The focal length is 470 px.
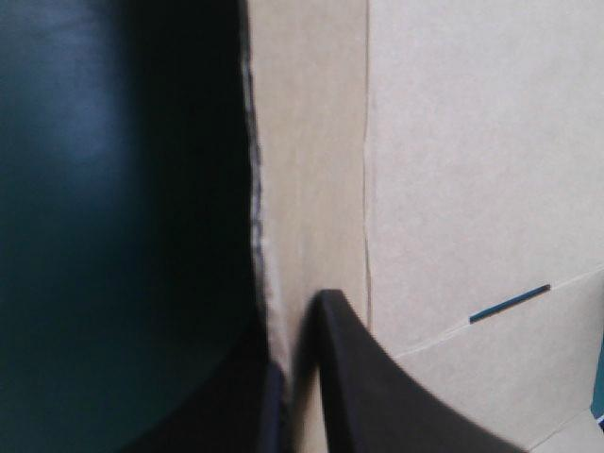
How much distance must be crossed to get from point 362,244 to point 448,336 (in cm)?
7.4

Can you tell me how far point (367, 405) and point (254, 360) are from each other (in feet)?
0.08

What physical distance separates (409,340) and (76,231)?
0.467 ft

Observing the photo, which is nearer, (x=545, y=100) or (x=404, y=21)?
(x=404, y=21)

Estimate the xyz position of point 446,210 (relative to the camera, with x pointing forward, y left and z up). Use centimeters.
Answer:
(19.9, -6.3, -0.3)

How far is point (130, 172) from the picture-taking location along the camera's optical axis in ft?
0.43

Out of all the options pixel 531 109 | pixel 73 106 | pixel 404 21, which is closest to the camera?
pixel 73 106

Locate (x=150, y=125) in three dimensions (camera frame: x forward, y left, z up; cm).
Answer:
(13.1, 4.1, 2.2)

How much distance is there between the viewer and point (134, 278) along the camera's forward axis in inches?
5.41

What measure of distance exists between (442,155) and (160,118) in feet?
0.38

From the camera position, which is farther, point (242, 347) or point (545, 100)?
point (545, 100)

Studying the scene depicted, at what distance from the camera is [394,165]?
0.18 metres

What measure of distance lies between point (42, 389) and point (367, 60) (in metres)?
0.14

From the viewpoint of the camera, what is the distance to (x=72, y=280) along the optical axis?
0.425 ft

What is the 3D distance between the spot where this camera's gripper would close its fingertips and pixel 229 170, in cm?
5.4

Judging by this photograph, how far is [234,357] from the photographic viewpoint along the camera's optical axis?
8.6 centimetres

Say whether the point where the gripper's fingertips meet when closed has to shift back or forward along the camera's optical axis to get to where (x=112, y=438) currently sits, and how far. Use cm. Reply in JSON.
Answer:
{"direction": "forward", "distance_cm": 2.4}

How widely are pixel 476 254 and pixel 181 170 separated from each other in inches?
5.60

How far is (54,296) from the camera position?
0.421 ft

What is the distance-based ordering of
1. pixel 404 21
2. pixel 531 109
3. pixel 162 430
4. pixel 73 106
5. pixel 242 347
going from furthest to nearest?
1. pixel 531 109
2. pixel 404 21
3. pixel 73 106
4. pixel 242 347
5. pixel 162 430

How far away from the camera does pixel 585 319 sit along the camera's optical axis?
0.27m

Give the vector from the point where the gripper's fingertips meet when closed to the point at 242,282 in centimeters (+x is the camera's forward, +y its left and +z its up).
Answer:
(3.5, 2.0, 0.5)

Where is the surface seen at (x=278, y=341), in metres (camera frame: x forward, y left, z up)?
(0.088, 0.004, -0.026)

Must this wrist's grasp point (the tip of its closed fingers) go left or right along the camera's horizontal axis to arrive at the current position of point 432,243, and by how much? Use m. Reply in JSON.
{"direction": "right", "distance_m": 0.055}

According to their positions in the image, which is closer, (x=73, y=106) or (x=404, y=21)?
(x=73, y=106)

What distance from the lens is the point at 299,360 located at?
0.336ft

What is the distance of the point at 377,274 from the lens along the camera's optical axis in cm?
18.6
